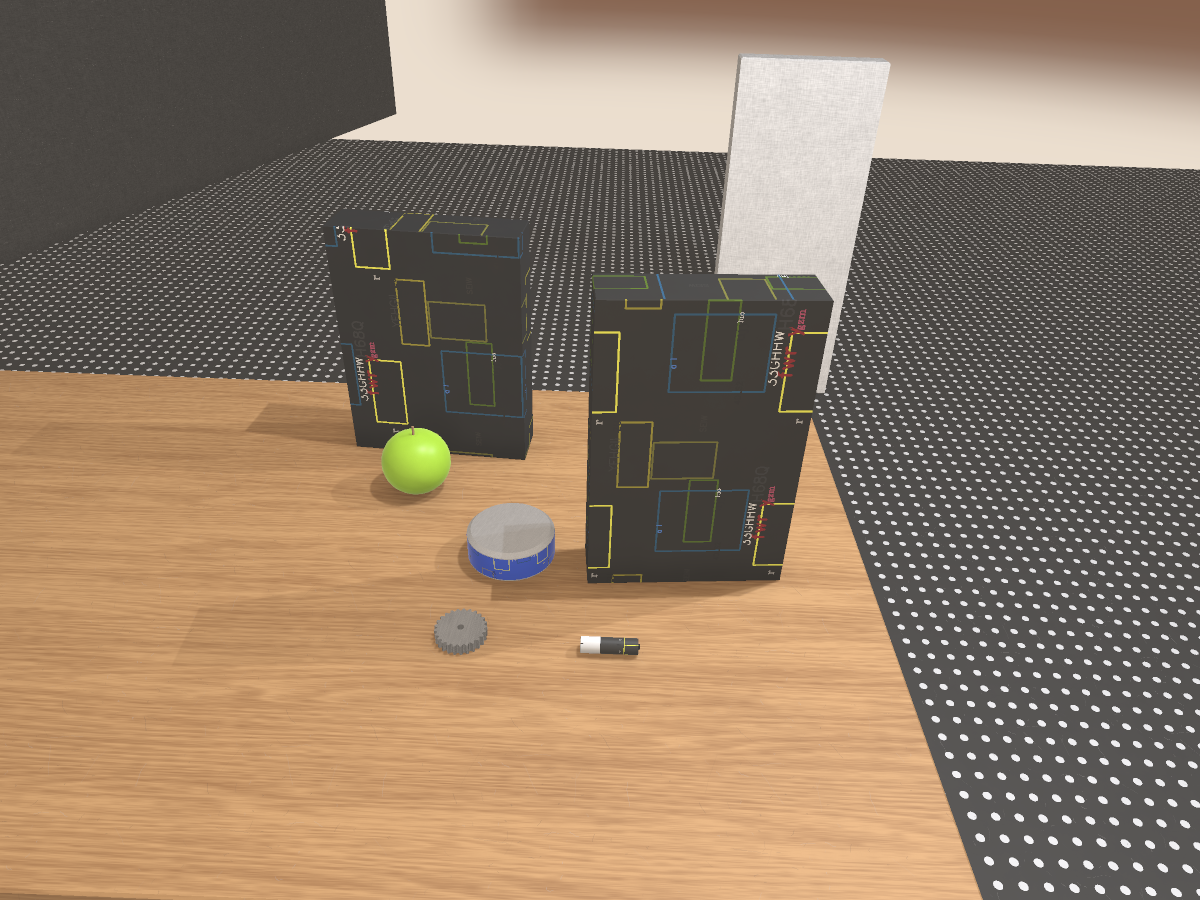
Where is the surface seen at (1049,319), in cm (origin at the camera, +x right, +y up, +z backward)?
(168.4, 48.9, -315.8)

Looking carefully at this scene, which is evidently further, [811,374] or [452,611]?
[452,611]

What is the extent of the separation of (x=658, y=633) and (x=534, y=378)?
1.970m

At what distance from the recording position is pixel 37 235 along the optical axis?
11.271 feet

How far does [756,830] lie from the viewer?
0.595 m

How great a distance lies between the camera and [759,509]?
0.763 meters

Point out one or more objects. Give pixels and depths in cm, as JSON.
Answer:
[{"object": "battery", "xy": [609, 645], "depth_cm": 72.0}, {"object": "gear", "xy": [460, 631], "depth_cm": 73.2}]

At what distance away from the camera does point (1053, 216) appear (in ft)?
13.818

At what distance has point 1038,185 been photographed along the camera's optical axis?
4673 millimetres

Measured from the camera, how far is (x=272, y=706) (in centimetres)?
67.2

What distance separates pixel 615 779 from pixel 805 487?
435 millimetres

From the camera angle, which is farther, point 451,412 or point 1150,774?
point 1150,774

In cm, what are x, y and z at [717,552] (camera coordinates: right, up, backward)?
(11.0, -9.6, -78.9)

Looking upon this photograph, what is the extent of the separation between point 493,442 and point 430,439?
0.095 m

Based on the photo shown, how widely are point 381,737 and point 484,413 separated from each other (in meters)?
0.394

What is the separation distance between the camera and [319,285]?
127.23 inches

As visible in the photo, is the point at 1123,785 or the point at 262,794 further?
the point at 1123,785

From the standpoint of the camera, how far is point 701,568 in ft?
2.620
